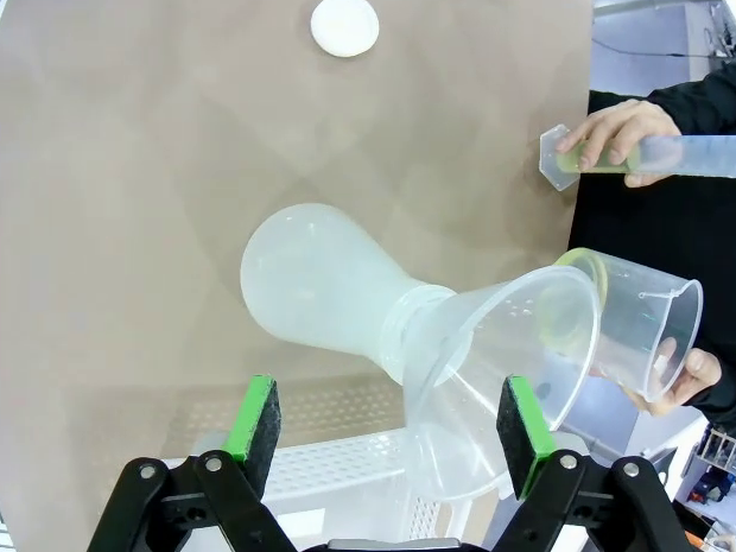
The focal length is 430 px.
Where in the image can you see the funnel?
[496, 363]

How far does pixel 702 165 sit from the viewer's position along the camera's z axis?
0.827 feet

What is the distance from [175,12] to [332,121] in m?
0.15

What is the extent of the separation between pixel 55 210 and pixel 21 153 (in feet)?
0.16

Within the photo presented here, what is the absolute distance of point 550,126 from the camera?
437 mm

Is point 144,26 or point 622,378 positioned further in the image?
point 622,378

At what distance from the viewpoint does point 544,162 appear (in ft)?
1.28

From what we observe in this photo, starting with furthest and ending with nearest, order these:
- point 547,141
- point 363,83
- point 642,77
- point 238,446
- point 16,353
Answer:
point 642,77, point 547,141, point 363,83, point 16,353, point 238,446

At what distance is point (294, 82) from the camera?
11.73 inches

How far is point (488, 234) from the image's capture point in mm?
418

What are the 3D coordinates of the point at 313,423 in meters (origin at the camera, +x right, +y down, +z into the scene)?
(-0.048, 0.130, 0.362)

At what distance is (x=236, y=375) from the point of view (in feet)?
1.05

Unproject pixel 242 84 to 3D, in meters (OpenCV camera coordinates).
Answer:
(-0.091, -0.138, 0.280)

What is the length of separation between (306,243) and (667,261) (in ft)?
1.29

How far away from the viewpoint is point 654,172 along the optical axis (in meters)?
0.30

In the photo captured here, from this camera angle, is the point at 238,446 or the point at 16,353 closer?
the point at 238,446

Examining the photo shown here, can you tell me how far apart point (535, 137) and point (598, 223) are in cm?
13.7

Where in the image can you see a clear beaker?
[644, 325]

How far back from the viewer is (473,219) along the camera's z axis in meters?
0.41
